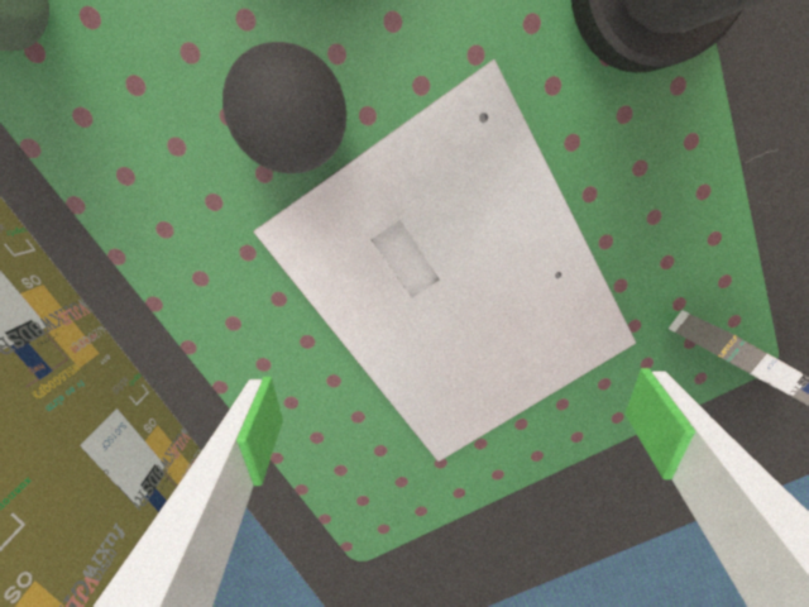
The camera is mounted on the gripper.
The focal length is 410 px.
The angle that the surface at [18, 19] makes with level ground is 85°.
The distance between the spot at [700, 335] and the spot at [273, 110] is 0.278 meters.
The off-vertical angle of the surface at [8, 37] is 6°.
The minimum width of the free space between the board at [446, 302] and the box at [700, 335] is 0.028 meters.
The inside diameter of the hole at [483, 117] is 0.005 meters.
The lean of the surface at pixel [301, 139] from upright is 54°.
